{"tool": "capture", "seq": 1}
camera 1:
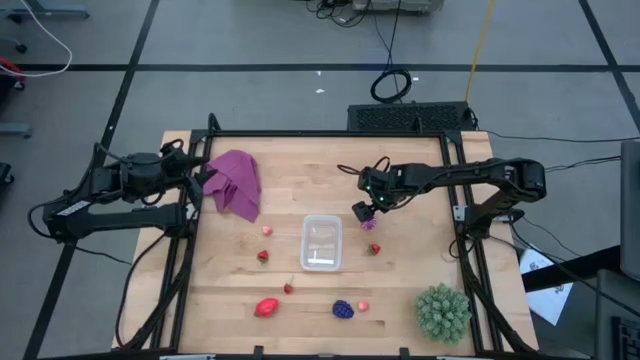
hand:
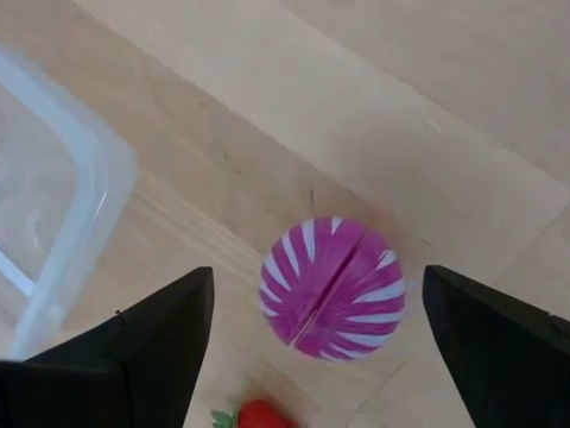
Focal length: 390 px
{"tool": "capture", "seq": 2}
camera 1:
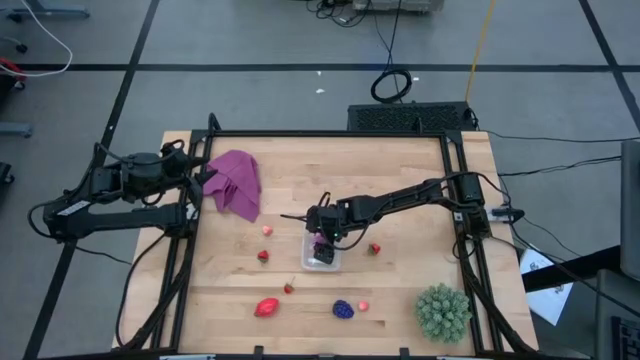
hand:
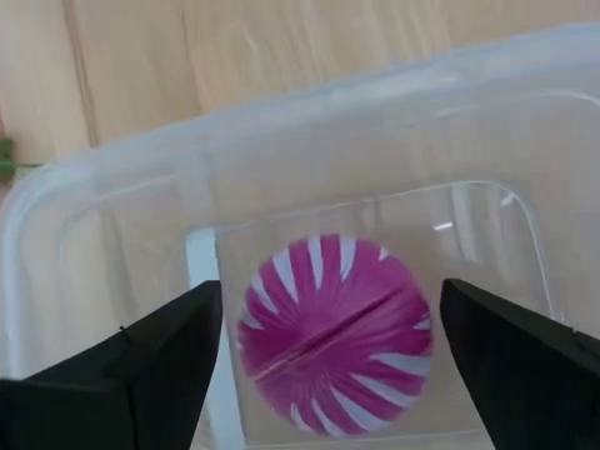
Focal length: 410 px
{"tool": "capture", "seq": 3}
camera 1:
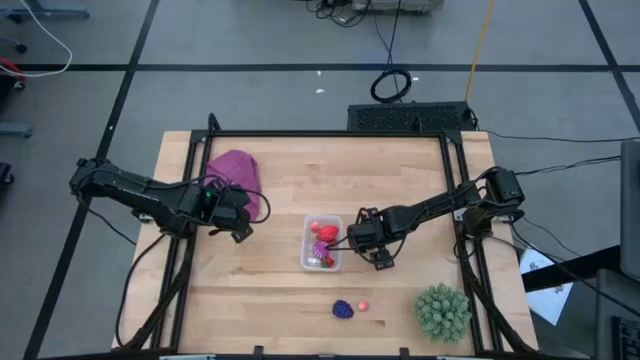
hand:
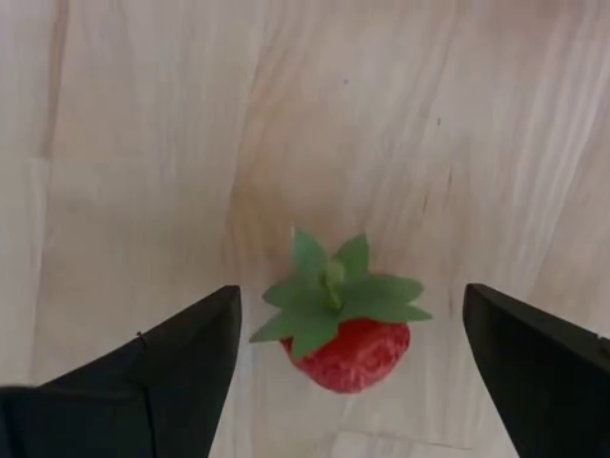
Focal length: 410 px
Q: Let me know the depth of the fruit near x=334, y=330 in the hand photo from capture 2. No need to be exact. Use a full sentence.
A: The picture puts the fruit near x=334, y=330 in the hand photo from capture 2 at a depth of 4 inches.
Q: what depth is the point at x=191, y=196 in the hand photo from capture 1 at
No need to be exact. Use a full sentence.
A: The distance between the lens and the point at x=191, y=196 in the hand photo from capture 1 is 7 inches.
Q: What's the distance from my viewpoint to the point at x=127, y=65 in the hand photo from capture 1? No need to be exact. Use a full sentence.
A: From where the picture was taken, the point at x=127, y=65 in the hand photo from capture 1 is about 7 inches away.
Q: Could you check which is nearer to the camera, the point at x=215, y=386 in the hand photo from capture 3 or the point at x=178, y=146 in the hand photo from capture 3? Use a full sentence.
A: Out of the point at x=215, y=386 in the hand photo from capture 3 and the point at x=178, y=146 in the hand photo from capture 3, closest to the camera is the point at x=215, y=386 in the hand photo from capture 3.
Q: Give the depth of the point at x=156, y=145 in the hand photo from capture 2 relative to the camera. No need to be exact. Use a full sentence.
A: The distance from the camera to the point at x=156, y=145 in the hand photo from capture 2 is 4 inches.
